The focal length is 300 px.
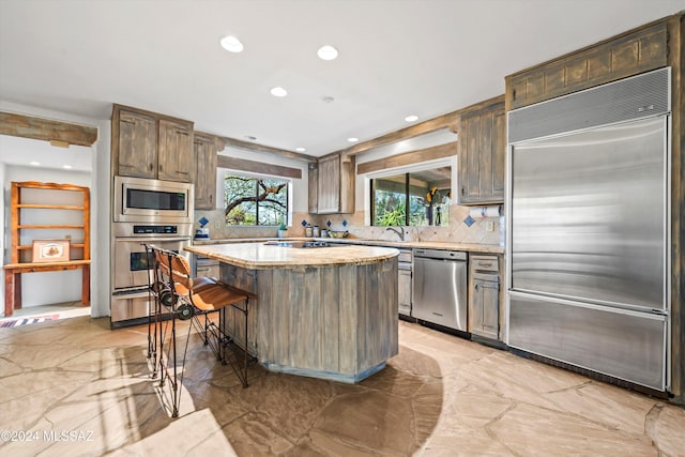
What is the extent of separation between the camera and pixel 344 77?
106 inches

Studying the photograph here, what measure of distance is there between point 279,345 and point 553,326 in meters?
2.18

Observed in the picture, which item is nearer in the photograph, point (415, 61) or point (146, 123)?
point (415, 61)

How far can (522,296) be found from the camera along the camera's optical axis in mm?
2611

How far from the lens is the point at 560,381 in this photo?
2.24 metres

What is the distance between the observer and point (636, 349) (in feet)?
6.80

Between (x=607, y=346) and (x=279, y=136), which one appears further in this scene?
(x=279, y=136)

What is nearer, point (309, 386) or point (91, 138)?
point (309, 386)

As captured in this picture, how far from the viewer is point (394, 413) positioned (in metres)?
1.82

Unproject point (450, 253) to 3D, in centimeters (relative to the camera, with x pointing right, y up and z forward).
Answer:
(115, -26, 321)

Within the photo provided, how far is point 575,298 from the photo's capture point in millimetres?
2330

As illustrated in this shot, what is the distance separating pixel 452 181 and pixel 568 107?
1696mm

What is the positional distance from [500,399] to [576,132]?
2.06 metres

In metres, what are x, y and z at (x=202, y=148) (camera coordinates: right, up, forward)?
(-2.00, 1.15, 4.30)

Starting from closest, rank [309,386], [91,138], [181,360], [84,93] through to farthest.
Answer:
1. [309,386]
2. [181,360]
3. [84,93]
4. [91,138]

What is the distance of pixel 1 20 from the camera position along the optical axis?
76.5 inches

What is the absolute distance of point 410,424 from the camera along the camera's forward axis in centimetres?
172

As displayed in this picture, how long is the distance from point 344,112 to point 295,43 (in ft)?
4.55

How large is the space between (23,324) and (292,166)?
169 inches

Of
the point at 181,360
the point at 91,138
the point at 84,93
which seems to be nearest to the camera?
the point at 181,360

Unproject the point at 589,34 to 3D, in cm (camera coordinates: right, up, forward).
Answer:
(173, 136, 211)

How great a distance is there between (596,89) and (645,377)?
81.2 inches

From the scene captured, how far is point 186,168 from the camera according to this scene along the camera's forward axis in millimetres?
3822
